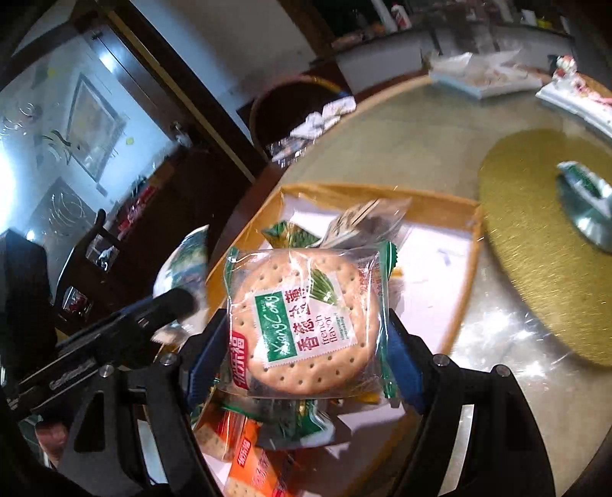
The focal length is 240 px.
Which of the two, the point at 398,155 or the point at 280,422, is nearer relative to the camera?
the point at 280,422

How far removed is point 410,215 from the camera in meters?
0.190

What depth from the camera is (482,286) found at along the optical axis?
0.164 metres

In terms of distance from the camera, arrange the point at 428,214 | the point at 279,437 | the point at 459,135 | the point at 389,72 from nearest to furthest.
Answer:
the point at 279,437
the point at 428,214
the point at 459,135
the point at 389,72

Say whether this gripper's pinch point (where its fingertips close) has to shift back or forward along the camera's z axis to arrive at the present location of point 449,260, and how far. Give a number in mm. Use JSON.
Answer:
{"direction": "forward", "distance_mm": 32}

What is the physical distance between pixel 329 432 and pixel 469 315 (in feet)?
0.478

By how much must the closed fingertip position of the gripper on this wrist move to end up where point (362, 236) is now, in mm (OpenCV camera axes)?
(41, -48, 35)

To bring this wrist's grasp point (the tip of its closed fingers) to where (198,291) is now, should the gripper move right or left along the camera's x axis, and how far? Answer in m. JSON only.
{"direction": "left", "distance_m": 0.071}

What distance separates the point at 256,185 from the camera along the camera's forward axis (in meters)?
0.517

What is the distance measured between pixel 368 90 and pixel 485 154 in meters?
0.532

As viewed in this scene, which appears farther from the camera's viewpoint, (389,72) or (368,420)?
(389,72)

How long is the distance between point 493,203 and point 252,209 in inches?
16.07

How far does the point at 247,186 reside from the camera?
144.5cm

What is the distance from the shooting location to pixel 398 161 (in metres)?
0.315

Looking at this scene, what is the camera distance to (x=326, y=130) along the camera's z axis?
51.0cm

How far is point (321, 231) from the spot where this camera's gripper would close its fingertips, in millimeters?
142

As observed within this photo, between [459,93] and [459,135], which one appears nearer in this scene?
[459,135]

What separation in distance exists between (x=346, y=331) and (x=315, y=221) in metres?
0.185

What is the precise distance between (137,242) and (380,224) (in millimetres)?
971

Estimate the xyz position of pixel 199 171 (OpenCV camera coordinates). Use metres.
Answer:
(-0.561, -0.433, 1.124)

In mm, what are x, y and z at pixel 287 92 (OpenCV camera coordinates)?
(-111, -1021, 1257)

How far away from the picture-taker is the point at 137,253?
0.792 metres

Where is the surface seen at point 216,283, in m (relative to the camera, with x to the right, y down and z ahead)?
(-0.098, 0.036, 0.250)

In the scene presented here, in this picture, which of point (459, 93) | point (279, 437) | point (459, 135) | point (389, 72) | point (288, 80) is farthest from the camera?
point (288, 80)

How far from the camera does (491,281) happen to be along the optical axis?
0.160 meters

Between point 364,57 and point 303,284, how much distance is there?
57.84 inches

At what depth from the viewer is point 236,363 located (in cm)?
9.6
